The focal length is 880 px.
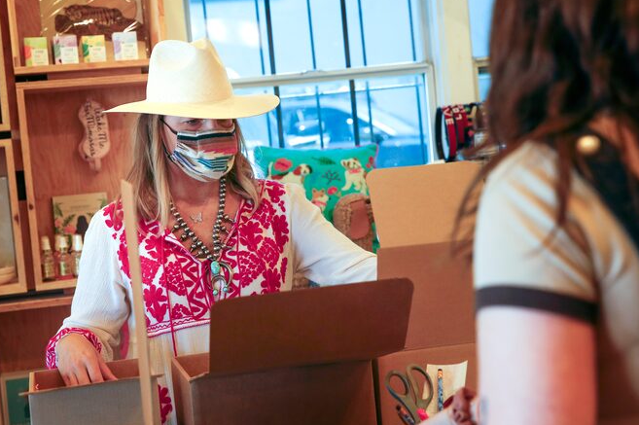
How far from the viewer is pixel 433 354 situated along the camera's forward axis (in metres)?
1.50

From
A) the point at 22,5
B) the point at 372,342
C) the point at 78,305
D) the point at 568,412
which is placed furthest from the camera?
the point at 22,5

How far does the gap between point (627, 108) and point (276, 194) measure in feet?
5.37

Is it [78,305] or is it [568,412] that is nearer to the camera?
[568,412]

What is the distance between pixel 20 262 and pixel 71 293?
21cm

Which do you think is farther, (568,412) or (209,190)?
(209,190)

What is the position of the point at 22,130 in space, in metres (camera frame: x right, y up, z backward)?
(-1.00, 0.27, -2.95)

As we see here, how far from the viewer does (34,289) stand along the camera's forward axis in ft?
10.2

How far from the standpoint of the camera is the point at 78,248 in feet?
10.1

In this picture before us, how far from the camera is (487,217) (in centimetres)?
66

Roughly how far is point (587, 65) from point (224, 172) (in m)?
1.54

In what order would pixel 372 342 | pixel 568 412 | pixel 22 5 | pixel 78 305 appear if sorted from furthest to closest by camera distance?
pixel 22 5
pixel 78 305
pixel 372 342
pixel 568 412

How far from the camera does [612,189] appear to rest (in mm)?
632

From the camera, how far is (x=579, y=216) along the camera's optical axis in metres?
0.63

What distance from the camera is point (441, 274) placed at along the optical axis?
5.07 feet

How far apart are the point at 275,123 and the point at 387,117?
50 cm

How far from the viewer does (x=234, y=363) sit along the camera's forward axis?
1.30 meters

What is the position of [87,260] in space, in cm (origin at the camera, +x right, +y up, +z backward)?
(-56, -12, -212)

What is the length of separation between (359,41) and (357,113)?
1.03 feet

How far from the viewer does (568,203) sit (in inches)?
24.8

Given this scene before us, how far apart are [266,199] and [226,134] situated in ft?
0.66

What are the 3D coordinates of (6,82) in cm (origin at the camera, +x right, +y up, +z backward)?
(-109, 45, -306)

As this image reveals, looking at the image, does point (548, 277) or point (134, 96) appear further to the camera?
point (134, 96)
